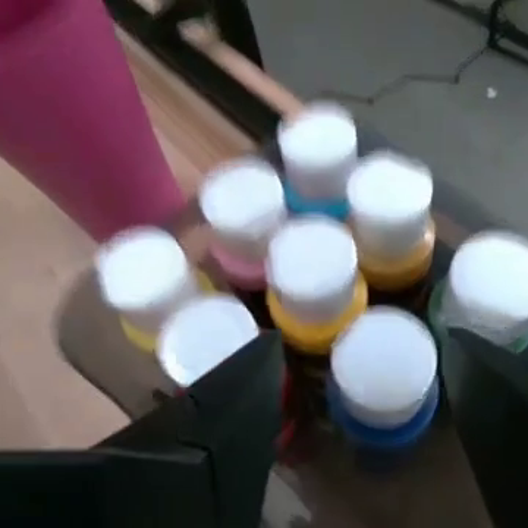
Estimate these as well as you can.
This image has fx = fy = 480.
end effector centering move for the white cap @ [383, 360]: 0.4 cm right / 1.0 cm down
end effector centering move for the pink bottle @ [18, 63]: 11.8 cm left / 6.4 cm up
